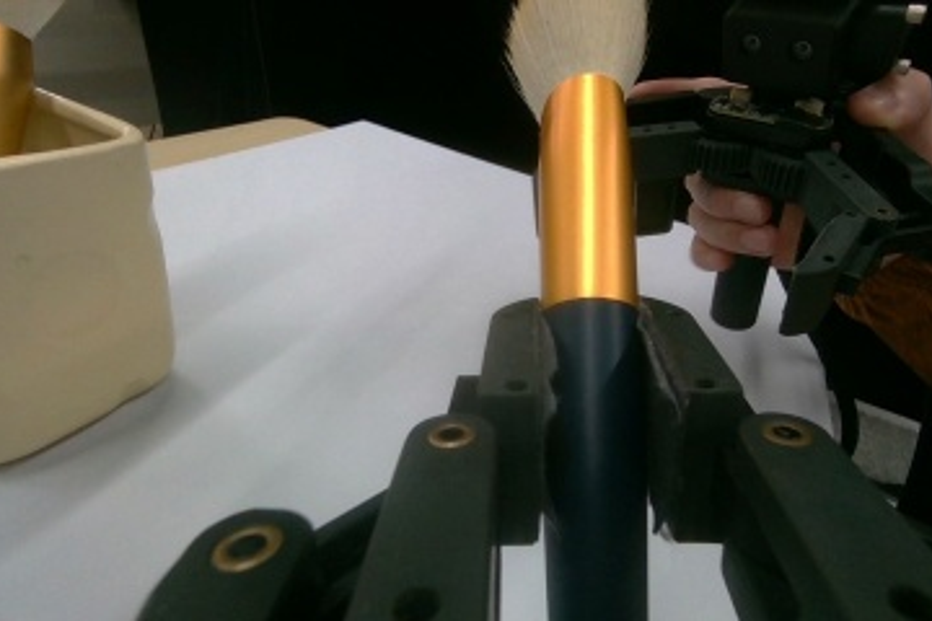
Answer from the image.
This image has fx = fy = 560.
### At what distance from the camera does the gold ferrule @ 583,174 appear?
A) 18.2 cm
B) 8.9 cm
B

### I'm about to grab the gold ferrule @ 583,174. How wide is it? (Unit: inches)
0.6 in.

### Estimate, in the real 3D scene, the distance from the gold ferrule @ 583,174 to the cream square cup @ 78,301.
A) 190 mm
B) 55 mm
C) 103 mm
A

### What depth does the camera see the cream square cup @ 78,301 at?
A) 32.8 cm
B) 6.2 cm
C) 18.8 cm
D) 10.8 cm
C

